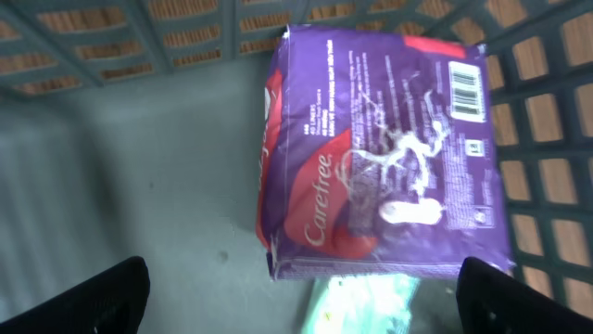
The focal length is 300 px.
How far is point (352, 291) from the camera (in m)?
0.183
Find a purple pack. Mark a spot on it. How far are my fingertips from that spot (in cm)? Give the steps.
Where the fingertips would meet: pixel (294, 274), depth ≈ 9.5 cm
Purple pack: pixel (380, 203), depth ≈ 13.1 cm
Forward = object depth - fingertip depth = 13.1 - 9.5 = 3.6 cm
Right of the fingertips ≈ 3.7 cm
Down from the fingertips ≈ -1.8 cm
Total distance = √(forward² + right² + down²) = √(3.6² + 3.7² + (-1.8)²) = 5.5 cm
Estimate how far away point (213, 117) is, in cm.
18.8
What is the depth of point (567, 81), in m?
0.145
